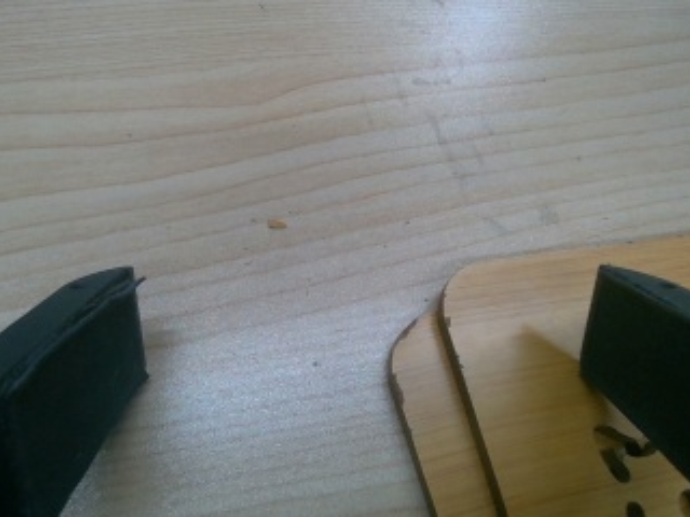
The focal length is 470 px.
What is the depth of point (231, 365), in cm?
10.0
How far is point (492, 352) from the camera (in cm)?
10.0
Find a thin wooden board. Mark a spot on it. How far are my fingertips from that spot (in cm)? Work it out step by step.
Where the fingertips would meet: pixel (353, 289), depth ≈ 11.4 cm
Thin wooden board: pixel (425, 393), depth ≈ 9.6 cm
Ahead = object depth − fingertip depth = 9.6 − 11.4 = -1.8 cm
Right of the fingertips ≈ 1.4 cm
Down from the fingertips ≈ 2.0 cm
Total distance = √(ahead² + right² + down²) = √((-1.8)² + 1.4² + 2.0²) = 3.0 cm
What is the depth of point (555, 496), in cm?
8.7
